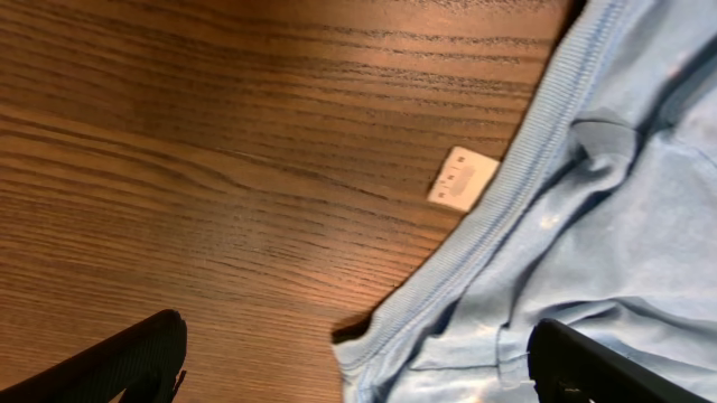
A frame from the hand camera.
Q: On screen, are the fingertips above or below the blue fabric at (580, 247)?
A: The fingertips appear below the blue fabric at (580, 247) in the camera image.
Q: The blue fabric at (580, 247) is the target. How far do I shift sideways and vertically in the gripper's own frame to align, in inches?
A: The in-plane displacement from the gripper axis to the blue fabric at (580, 247) amounts to 4.2 in to the right and 0.9 in down.
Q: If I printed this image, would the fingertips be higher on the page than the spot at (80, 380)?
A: Yes.
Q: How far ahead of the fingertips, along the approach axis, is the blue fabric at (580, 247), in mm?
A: Measured along the approach axis, the fingertips are short of the blue fabric at (580, 247) by 75 mm.
